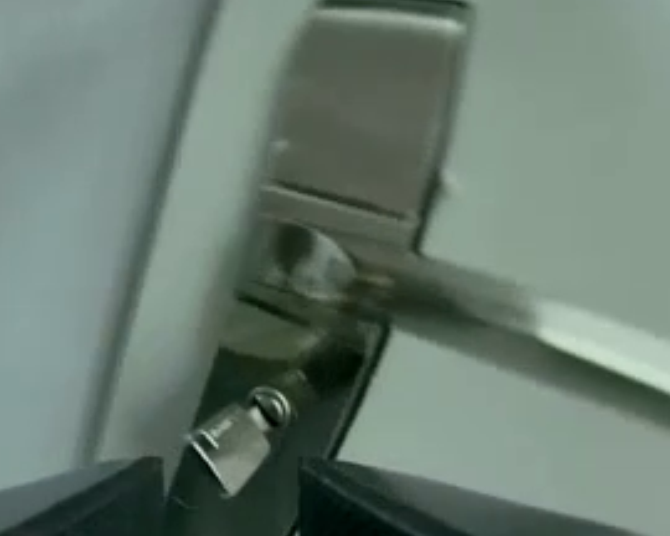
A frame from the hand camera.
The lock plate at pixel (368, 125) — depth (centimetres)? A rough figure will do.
Looks like 16 centimetres.
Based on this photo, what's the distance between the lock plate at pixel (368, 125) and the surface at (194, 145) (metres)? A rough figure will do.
Close to 0.09 metres.
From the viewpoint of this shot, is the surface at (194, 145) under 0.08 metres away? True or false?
False
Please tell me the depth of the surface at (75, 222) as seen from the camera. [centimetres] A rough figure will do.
Estimated at 37 centimetres.
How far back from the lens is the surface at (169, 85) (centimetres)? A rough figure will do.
The depth is 33 centimetres.
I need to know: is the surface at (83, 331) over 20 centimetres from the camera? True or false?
True
